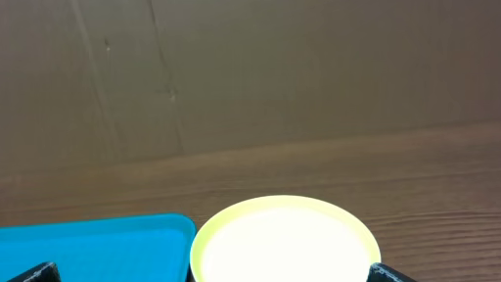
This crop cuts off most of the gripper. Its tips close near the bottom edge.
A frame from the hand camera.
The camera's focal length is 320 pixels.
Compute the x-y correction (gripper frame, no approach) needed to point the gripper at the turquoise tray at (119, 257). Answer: Left 0.114 metres, down 0.196 metres
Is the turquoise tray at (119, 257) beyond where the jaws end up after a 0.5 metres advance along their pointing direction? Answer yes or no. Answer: No
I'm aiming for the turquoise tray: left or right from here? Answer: left
